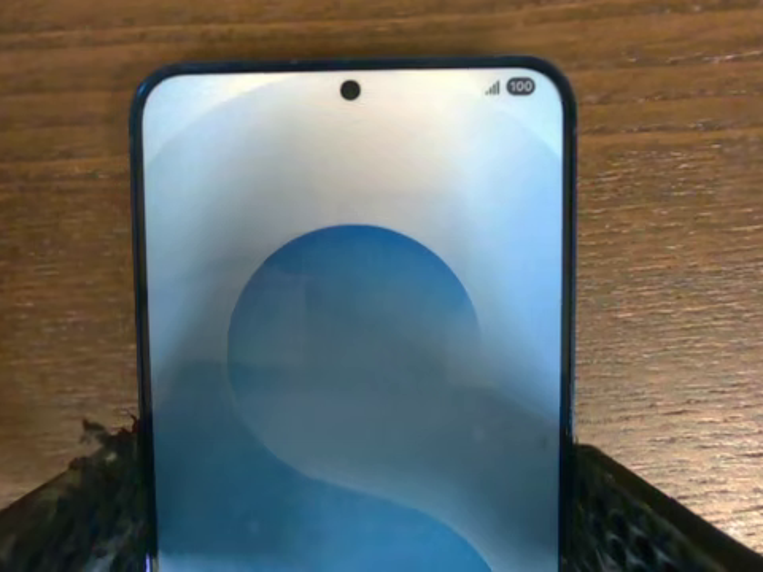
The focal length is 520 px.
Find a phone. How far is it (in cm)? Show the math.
Pixel: (353, 185)
Edge pixels: (137, 314), (573, 314)
Apparent span = 573 - 137 = 436 px
Actual span ~ 7.6 cm
Distance = focal length * actual span / apparent span = 520 * 7.6 / 436 = 9.1 cm
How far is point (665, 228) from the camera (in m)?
0.10
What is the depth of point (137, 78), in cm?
10.2
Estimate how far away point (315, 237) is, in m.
0.09
